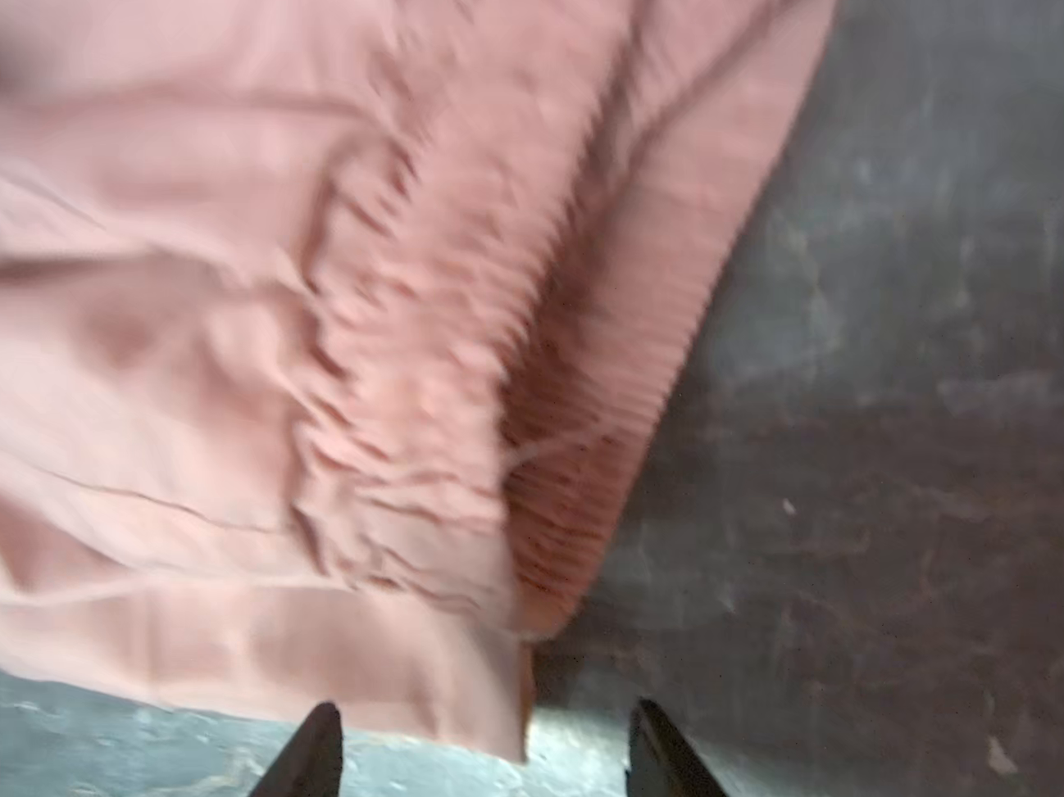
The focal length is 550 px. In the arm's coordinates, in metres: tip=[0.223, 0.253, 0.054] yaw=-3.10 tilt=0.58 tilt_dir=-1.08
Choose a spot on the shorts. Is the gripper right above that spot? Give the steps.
Shorts: pixel (168, 329)
Spot straight below the gripper: (501, 684)
Gap right in the image ≈ -0.056 m
Gap up in the image ≈ 0.067 m
Image right, in the arm's axes = (cos(yaw), sin(yaw)) = (cos(-3.10), sin(-3.10)) = (-0.999, -0.042)
Image up, in the arm's axes = (-sin(yaw), cos(yaw)) = (0.042, -0.999)
Move = gap right × image right + gap up × image up = -0.056 × (-0.999, -0.042) + 0.067 × (0.042, -0.999) = (0.059, -0.065) m
Goal = tip + move = (0.223, 0.253) + (0.059, -0.065) = (0.282, 0.188) m
Length of the move = √(0.059² + (-0.065)²) = 0.088 m
Lined up (within 0.02 m)? 0.088 ≥ 0.02, so no
